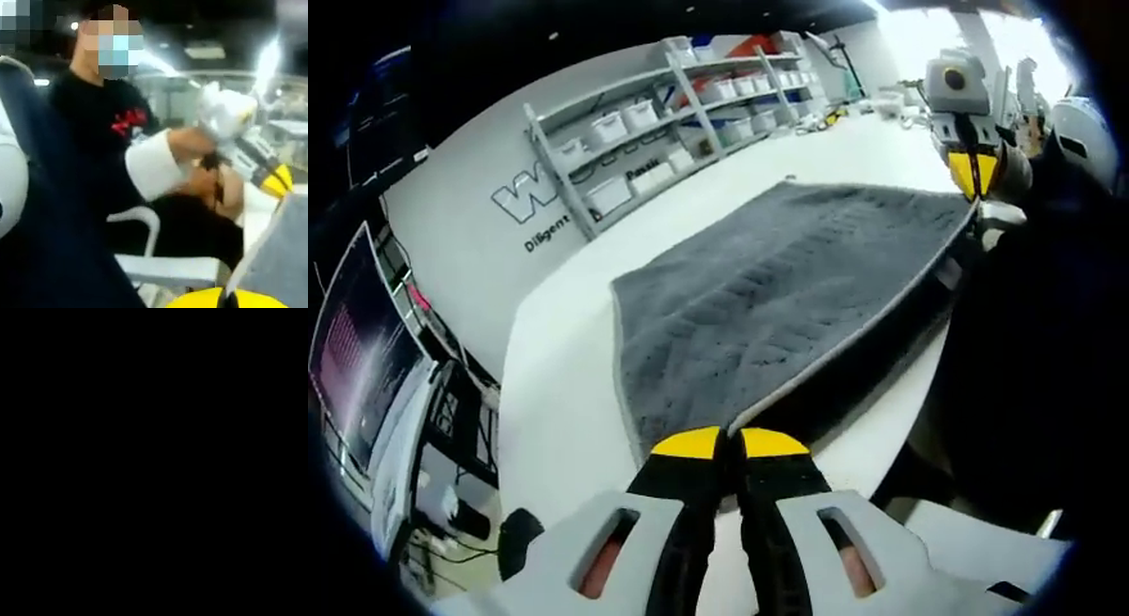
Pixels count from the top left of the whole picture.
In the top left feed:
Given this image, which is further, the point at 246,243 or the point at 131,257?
the point at 131,257

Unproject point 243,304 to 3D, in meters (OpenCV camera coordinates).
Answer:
(0.035, 0.065, 0.077)

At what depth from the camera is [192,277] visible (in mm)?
329

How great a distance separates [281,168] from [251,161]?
49mm

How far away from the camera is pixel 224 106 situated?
0.297 m

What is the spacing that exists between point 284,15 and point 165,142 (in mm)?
763

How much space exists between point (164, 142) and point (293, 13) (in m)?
0.743

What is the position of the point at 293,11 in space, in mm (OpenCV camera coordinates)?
(468, -582, 625)

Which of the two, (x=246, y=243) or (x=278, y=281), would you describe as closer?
(x=278, y=281)

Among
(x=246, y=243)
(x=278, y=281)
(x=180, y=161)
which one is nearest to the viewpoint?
(x=278, y=281)

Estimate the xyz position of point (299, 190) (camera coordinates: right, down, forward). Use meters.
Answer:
(0.292, 0.071, 0.388)

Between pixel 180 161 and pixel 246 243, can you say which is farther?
pixel 180 161

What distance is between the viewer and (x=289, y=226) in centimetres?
23.8

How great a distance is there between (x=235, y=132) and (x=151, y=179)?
18.2cm

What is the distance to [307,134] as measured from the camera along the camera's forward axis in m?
0.444

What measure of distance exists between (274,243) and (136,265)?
276 mm

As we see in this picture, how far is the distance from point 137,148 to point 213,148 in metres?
0.156

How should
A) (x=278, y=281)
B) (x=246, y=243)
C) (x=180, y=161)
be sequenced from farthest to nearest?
(x=180, y=161)
(x=246, y=243)
(x=278, y=281)

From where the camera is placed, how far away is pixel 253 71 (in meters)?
4.095

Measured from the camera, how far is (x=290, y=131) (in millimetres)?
484

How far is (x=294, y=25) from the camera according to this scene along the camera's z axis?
64.0 centimetres

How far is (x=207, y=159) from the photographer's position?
342 millimetres

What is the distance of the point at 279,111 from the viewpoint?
4.003m
